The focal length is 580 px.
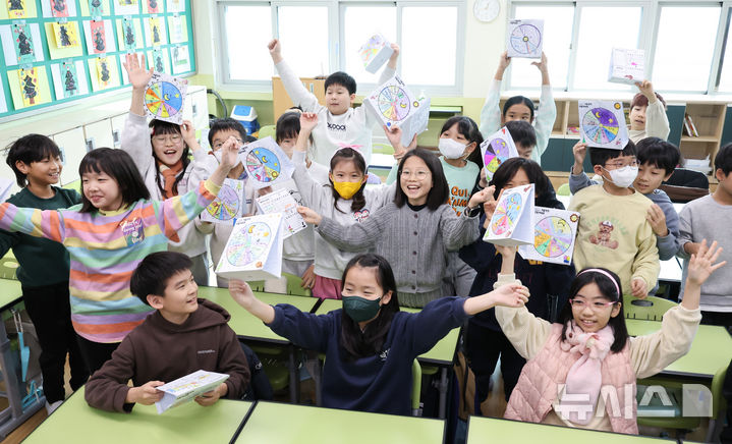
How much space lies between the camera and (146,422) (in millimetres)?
1689

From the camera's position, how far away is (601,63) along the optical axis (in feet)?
22.9

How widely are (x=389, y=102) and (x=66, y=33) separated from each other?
3.48m

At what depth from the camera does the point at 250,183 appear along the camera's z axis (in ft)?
9.57

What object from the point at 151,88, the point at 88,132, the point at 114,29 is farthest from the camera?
the point at 114,29

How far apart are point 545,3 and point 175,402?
6572 mm

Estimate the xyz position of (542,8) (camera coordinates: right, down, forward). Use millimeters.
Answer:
(2090, -2531, 6832)

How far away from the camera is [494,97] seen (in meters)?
3.77

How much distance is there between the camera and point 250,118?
7.45 m

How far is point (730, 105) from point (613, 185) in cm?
493

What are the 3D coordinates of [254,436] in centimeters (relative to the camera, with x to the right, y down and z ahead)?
(-32, 61, 163)

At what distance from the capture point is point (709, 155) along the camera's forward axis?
6.68 m

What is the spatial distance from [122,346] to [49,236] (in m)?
0.58

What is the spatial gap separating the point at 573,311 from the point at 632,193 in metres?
0.95

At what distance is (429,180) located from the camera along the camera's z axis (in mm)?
2418

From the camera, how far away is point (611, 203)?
8.39ft

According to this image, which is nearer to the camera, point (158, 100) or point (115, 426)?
point (115, 426)

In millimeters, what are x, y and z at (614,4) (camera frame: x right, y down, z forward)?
(2877, -2518, 6668)

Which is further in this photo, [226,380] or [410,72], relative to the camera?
[410,72]

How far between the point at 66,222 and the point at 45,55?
11.1ft

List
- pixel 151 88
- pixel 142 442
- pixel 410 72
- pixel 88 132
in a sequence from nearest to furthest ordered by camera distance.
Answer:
pixel 142 442, pixel 151 88, pixel 88 132, pixel 410 72

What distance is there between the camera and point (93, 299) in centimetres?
214

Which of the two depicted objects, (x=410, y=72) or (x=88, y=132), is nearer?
(x=88, y=132)
